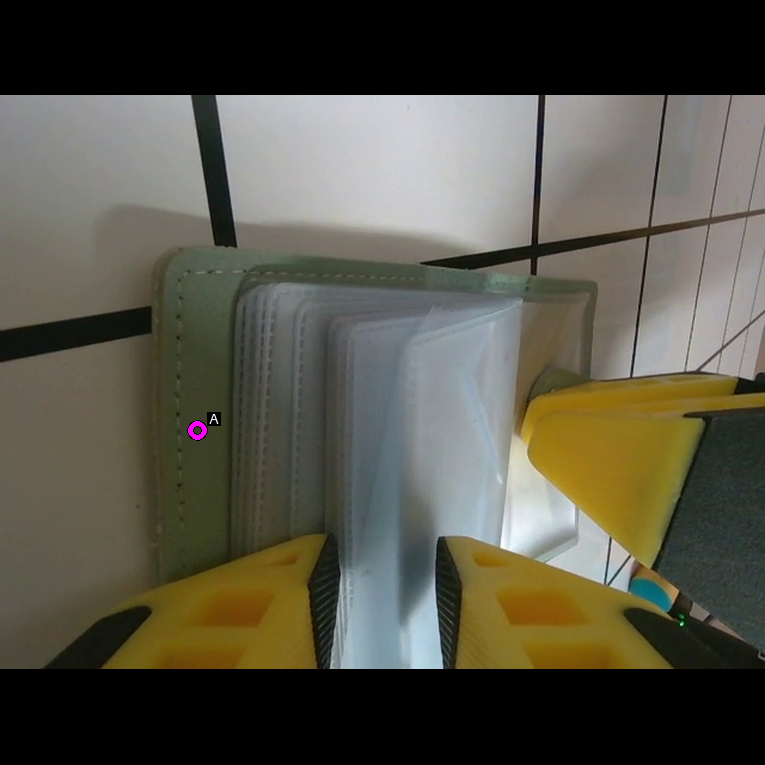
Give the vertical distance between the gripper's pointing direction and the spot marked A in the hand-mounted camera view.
Up: 1.2 inches.
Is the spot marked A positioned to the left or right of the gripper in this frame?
Left.
